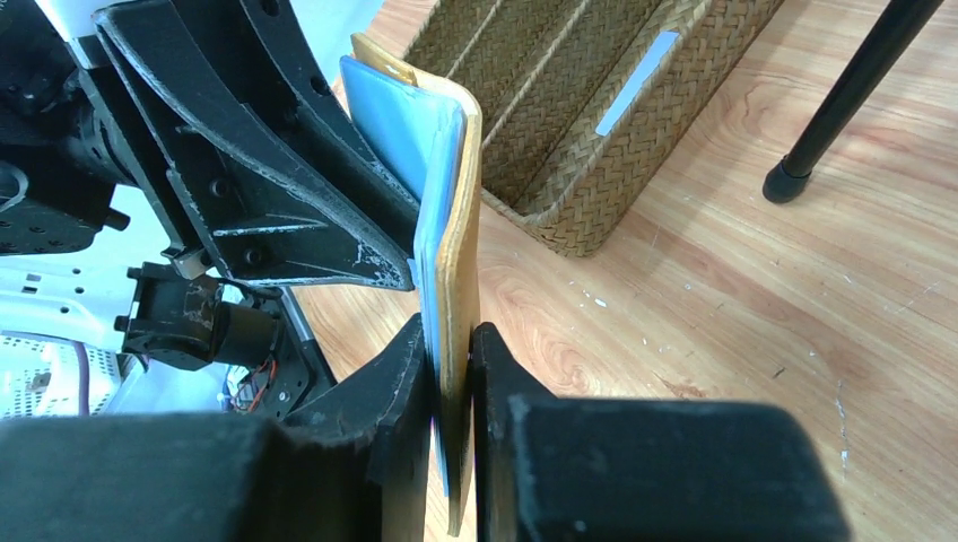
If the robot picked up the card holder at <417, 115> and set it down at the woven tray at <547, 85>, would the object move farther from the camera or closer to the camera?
farther
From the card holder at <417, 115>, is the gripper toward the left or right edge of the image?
right
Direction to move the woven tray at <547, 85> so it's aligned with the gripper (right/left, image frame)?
left
